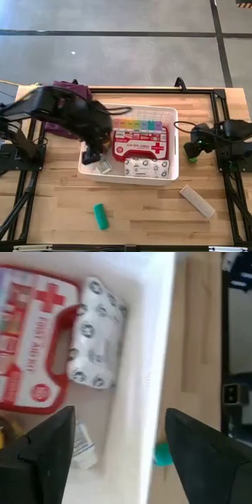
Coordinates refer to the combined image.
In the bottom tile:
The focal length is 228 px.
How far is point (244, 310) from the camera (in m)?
1.522
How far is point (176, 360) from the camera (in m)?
0.505
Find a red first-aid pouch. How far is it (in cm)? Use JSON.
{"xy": [20, 346], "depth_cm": 37.0}
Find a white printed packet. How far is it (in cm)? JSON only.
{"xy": [98, 332], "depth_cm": 38.9}
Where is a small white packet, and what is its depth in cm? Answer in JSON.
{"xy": [84, 448], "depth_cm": 40.0}
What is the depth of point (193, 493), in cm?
8.2
